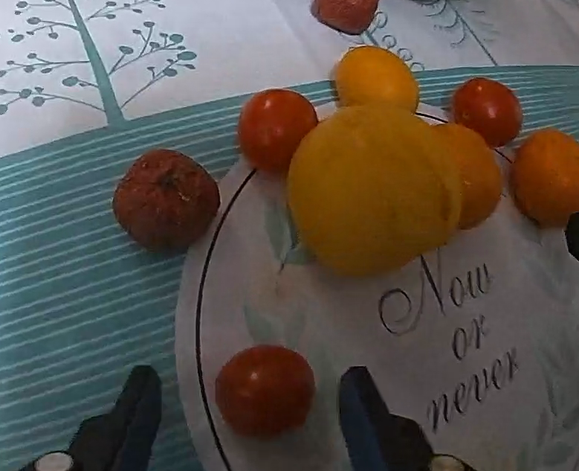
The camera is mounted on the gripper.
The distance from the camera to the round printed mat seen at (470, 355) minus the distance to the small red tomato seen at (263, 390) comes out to 47 mm.
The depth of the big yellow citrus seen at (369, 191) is 119 mm.
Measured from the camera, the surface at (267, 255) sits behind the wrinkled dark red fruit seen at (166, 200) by 30 mm.
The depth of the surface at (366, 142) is 121 mm.
